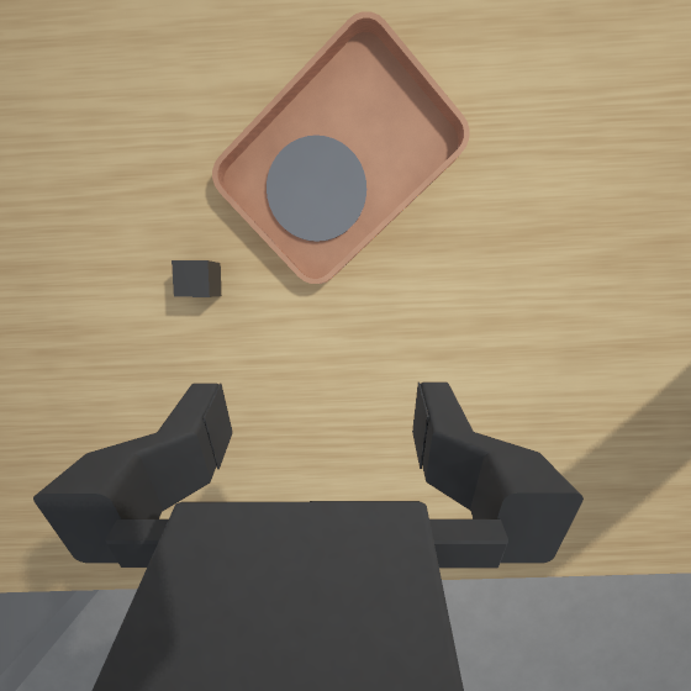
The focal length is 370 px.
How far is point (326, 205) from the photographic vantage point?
0.32 metres

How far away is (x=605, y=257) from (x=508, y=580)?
1288 mm

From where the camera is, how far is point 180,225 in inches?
13.08

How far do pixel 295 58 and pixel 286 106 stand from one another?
1.54 inches

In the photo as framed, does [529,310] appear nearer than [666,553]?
Yes

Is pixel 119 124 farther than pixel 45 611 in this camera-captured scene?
No

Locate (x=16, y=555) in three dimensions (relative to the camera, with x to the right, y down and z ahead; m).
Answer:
(-0.342, 0.219, 0.386)

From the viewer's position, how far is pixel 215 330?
0.35 metres

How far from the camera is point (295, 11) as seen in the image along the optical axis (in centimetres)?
30.5

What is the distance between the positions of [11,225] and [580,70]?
510 mm

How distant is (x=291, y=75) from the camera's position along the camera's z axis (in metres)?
0.31

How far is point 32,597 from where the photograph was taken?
1077mm

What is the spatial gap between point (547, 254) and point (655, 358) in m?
0.14

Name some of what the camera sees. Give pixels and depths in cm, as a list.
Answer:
- block (196, 279): 31.0 cm
- coaster (316, 188): 31.9 cm
- tray (360, 114): 31.3 cm

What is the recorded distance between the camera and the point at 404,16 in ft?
1.00

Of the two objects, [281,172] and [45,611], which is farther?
[45,611]

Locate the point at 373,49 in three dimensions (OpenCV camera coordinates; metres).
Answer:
(0.023, -0.243, 0.306)

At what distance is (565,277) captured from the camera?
33.5 cm
